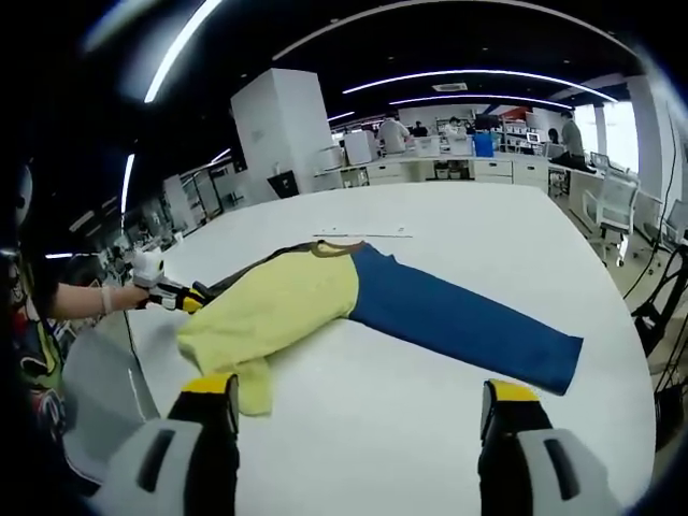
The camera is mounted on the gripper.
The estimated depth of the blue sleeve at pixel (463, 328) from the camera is 0.25 meters.
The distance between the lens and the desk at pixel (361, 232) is 0.58 meters.
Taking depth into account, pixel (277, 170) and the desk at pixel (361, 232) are 2.70 meters apart.
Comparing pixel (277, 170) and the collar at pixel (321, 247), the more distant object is pixel (277, 170).
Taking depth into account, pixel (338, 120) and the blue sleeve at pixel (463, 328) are 6.98 meters apart.
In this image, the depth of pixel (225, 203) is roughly 5.18 meters.
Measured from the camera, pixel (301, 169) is 2.73 meters away.
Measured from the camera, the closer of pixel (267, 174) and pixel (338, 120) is pixel (267, 174).
